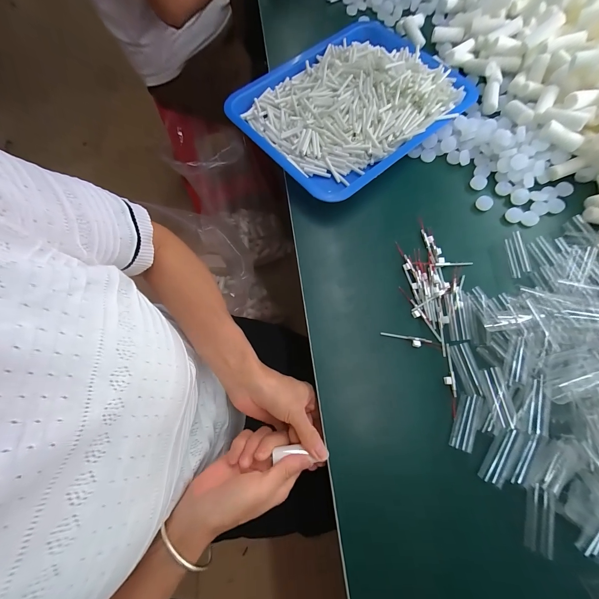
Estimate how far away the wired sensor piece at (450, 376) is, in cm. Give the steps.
Opposite edges: (445, 344), (453, 417)
Physical size: about 8.4 cm
Size in pixels = sqrt((453 - 445)^2 + (417 - 344)^2) = 73 px
Focal length: about 280 px
Distance from the camera = focal length * physical size / size in pixels = 280 * 8.4 / 73 = 32.2 cm
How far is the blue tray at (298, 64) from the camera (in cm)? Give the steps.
Opposite edges: (302, 187), (458, 72)
Physical size: about 30.1 cm
Size in pixels = sqrt((458 - 302)^2 + (187 - 72)^2) = 194 px
Distance from the camera = focal length * physical size / size in pixels = 280 * 30.1 / 194 = 43.4 cm
